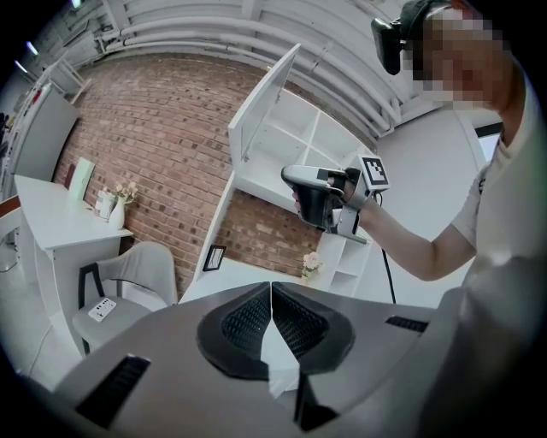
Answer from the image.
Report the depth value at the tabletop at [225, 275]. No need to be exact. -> I'd estimate 70 centimetres.
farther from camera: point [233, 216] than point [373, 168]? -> Yes
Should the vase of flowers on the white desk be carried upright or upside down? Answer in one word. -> Upright
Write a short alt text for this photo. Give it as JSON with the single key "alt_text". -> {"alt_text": "Fisheye view past dark gripper jaws of a room with a brick wall, white furniture and a person holding a handheld device."}
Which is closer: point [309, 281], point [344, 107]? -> point [309, 281]
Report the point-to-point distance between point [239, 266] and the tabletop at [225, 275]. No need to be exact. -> 10 centimetres
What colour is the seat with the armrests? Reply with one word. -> Grey
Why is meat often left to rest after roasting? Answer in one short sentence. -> Resting helps the meat keep its juices when it is cut.
